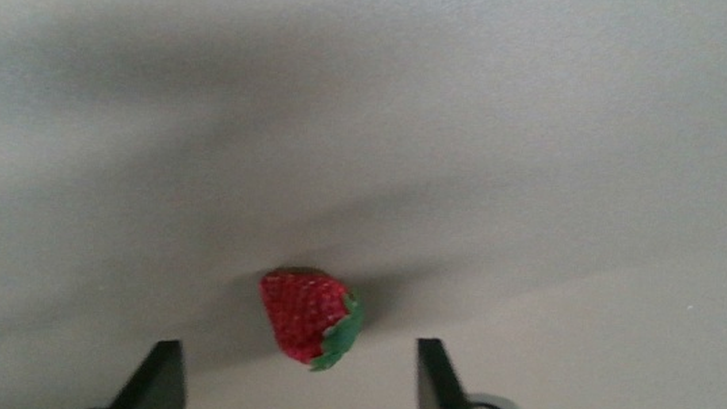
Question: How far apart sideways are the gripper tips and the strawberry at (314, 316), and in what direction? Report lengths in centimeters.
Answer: My estimate is 0.4 cm right.

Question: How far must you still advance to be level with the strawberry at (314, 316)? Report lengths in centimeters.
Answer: Approx. 0.7 cm.

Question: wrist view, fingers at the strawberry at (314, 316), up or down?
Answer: That's a move up.

